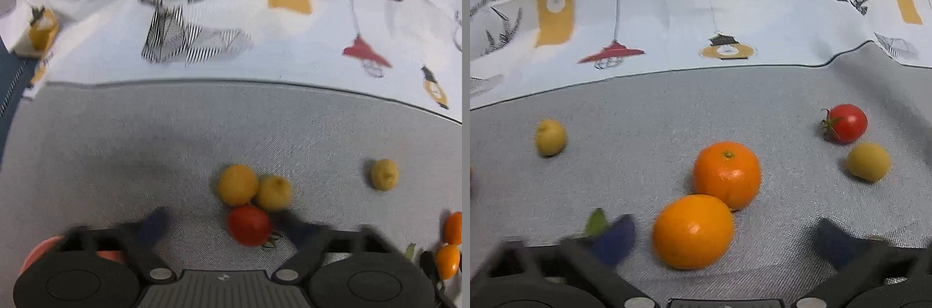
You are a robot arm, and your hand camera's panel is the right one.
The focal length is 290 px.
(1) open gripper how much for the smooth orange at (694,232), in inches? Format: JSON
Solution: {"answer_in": 1.5}
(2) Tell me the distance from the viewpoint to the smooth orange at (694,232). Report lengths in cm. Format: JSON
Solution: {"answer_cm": 12.2}
